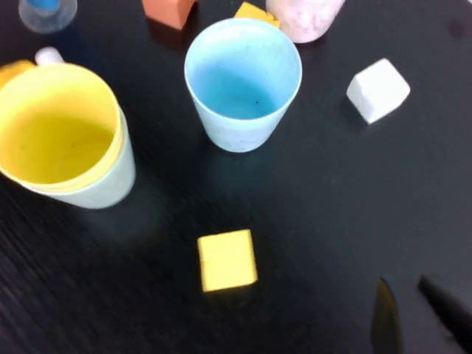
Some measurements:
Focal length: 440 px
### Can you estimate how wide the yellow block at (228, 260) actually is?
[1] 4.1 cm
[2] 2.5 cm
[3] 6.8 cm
[1] 4.1 cm

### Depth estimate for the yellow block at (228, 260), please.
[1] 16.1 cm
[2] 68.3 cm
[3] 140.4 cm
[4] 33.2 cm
[4] 33.2 cm

